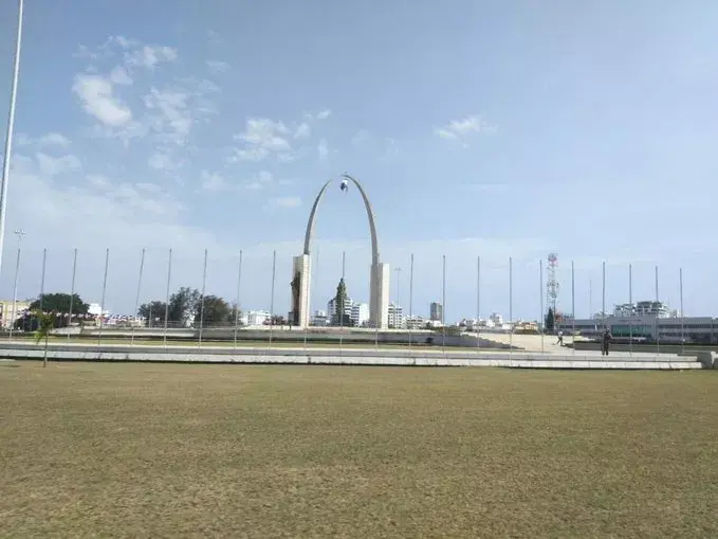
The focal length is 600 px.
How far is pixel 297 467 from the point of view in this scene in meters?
7.04

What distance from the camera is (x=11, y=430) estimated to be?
29.3ft

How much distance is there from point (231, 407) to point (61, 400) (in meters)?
3.63

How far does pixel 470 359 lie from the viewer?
2772 centimetres

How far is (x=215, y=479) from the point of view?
643 centimetres

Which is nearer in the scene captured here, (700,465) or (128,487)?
(128,487)

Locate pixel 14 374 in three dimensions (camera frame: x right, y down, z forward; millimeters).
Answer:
(-10554, 3205, 18219)

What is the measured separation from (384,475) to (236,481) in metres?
1.64

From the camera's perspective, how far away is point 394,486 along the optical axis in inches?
248

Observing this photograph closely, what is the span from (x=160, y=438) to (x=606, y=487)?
5.88 meters

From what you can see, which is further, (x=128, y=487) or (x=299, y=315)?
(x=299, y=315)

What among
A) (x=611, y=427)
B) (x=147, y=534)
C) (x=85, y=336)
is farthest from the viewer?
(x=85, y=336)

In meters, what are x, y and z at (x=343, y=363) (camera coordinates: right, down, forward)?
(-0.70, 4.18, 26.42)

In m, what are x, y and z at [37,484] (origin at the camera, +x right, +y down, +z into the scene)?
(-3.29, 2.19, 6.08)

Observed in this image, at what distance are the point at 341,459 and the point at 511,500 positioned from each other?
7.75ft

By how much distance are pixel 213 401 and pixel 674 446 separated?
341 inches

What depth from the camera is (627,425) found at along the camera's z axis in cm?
1073

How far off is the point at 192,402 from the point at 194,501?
7059 millimetres

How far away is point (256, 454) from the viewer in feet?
25.0

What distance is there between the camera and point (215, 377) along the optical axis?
18641 millimetres

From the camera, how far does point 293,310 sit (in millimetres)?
74375

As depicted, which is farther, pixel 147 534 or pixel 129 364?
pixel 129 364

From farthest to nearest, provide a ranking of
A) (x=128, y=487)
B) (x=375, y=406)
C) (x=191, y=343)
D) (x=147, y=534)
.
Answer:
(x=191, y=343) → (x=375, y=406) → (x=128, y=487) → (x=147, y=534)
